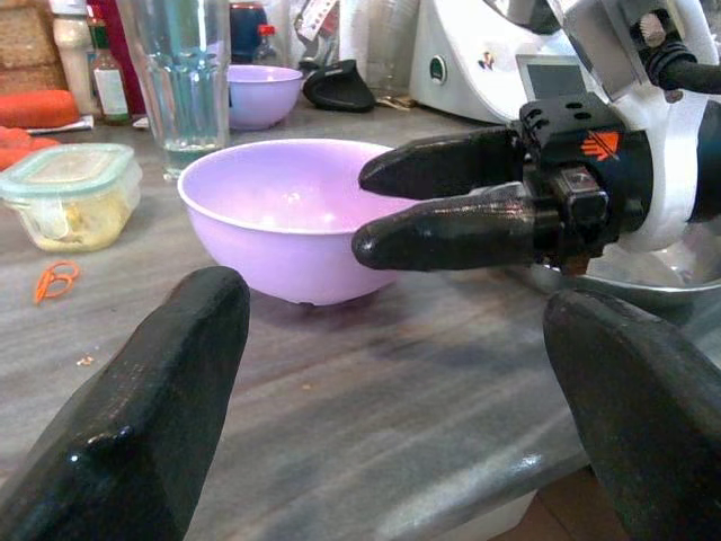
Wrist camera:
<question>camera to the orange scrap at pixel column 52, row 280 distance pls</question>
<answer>25.4 centimetres.</answer>
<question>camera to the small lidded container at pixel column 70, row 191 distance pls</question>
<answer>26.2 centimetres.</answer>
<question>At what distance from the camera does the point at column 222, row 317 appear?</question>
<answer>8.2 centimetres.</answer>
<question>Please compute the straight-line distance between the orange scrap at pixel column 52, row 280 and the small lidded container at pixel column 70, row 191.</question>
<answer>5.2 centimetres.</answer>
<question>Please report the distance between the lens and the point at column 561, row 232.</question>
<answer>14.7 centimetres.</answer>
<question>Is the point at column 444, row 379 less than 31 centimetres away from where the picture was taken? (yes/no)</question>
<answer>Yes.</answer>
